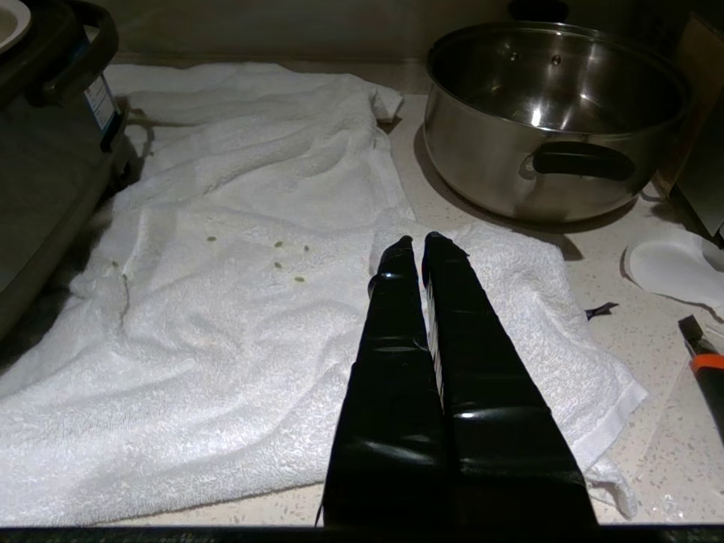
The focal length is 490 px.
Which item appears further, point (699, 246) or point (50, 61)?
point (699, 246)

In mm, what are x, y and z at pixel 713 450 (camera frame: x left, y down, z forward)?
(-240, 122, 316)

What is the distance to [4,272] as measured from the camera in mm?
328

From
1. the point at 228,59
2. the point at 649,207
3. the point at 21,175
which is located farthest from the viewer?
the point at 228,59

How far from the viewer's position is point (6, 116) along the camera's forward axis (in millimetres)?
328

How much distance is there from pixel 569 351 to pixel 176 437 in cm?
25.8

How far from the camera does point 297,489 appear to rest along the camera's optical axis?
0.304 m

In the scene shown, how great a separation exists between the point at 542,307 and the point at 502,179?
0.160 meters

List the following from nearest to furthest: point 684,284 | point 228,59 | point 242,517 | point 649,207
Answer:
point 242,517 → point 684,284 → point 649,207 → point 228,59

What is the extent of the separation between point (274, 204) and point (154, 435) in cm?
24.4

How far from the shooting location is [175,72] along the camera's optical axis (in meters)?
0.643

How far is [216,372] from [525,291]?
0.727 ft

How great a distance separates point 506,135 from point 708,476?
0.941 ft

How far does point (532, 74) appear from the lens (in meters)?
0.552

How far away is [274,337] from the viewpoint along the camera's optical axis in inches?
14.62

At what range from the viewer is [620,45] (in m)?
0.506

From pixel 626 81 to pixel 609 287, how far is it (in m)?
0.244

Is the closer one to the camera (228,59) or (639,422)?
(639,422)

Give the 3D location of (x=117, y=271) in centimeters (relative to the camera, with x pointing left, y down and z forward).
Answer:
(20.3, 0.0, 41.6)

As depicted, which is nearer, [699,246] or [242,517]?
[242,517]

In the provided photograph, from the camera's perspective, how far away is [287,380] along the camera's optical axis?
345mm

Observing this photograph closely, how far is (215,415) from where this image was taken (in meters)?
0.328

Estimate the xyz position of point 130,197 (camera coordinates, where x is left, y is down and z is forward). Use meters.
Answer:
(0.215, -0.068, 0.466)
